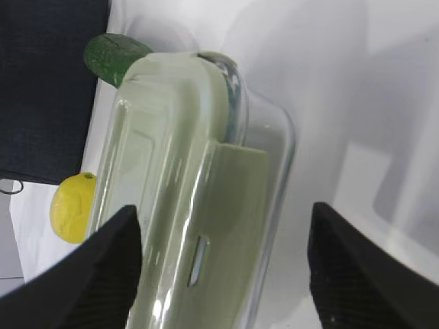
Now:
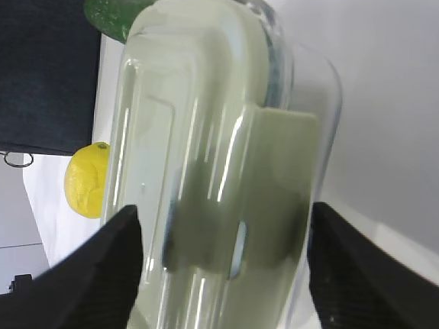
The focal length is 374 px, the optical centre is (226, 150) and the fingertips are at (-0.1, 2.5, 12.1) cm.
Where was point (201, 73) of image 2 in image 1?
[176, 114]
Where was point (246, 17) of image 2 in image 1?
[213, 73]
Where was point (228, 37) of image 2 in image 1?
[198, 87]
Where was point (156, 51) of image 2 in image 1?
[144, 95]
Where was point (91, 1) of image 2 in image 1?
[90, 50]
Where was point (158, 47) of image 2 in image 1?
[145, 92]
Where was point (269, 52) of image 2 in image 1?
[229, 99]
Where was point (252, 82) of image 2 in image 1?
[214, 123]
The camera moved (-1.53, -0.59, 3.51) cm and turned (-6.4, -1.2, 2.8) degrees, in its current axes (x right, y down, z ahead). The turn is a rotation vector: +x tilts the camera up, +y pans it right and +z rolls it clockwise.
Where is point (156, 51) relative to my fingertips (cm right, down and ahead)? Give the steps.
Match in image 1: (144, 95)
Lens distortion: small
Corrected for the turn = (144, 95) rotated by (6.4, 1.2, -2.8) degrees = (147, 56)
Parallax in x = 147 − 156 = -9 px, too small to triangulate
Estimated depth ≈ 13.4 cm
Right of the camera = (x − centre x) × depth / focal length = (156 − 226) × 13.4 / 374 = -2.5 cm
Down from the camera = (y − centre y) × depth / focal length = (51 − 150) × 13.4 / 374 = -3.5 cm
Offset = (right, down, depth) − fingertips = (-2.5, -3.5, 13.4) − (-0.1, 2.5, 12.1) = (-2.4, -6.0, 1.3) cm
Between the fingers? no
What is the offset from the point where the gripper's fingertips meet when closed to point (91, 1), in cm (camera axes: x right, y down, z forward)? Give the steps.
Match in image 1: (90, 50)
Lens distortion: small, but there's too little parallax to triangulate reliably
Estimated depth ≈ 28.4 cm
Right of the camera ≈ -10.1 cm
Down from the camera ≈ -11.2 cm
Offset = (right, down, depth) − fingertips = (-10.1, -11.2, 28.4) − (-0.1, 2.5, 12.1) = (-10.0, -13.7, 16.3) cm
Between the fingers? no
